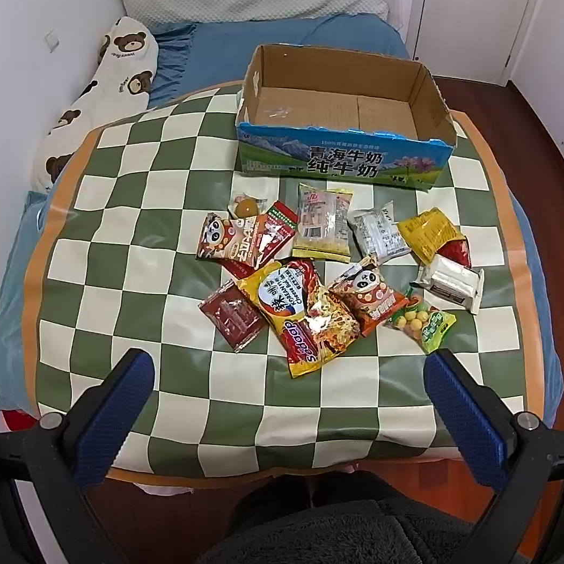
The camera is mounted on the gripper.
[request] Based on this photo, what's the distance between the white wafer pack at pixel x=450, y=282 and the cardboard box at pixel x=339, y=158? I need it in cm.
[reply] 26.4cm
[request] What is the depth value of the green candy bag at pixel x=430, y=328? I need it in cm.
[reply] 44.4cm
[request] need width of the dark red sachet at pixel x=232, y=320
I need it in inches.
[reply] 2.5in
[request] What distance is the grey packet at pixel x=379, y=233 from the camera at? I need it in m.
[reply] 0.506m
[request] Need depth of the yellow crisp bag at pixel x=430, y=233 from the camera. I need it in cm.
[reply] 50.0cm
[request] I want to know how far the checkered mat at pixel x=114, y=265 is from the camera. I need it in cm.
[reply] 49.8cm
